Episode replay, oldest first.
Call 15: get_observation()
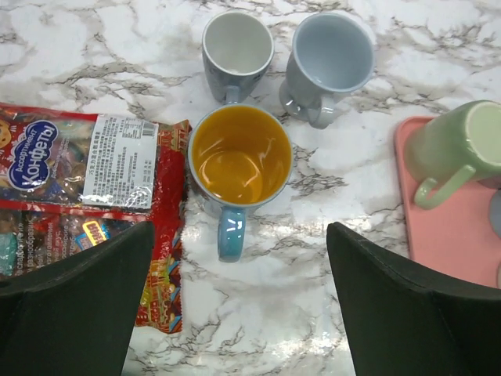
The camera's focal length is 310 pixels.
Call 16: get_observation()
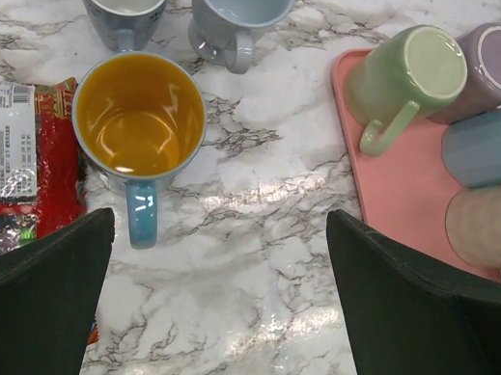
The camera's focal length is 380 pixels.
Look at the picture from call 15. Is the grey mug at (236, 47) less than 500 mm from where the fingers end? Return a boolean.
true
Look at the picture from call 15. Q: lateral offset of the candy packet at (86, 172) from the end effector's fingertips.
left by 147 mm
